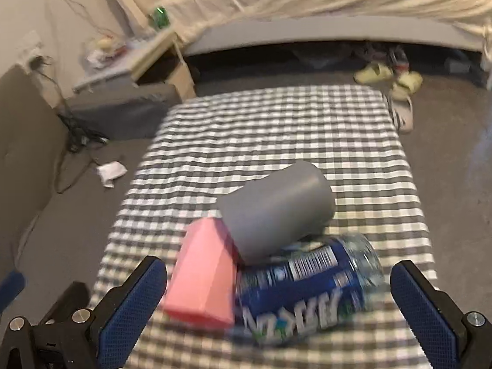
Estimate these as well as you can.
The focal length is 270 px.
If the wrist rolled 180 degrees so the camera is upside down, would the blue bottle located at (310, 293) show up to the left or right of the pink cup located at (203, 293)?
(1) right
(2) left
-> (2) left
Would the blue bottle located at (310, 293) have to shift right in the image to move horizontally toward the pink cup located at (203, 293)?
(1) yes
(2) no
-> (2) no
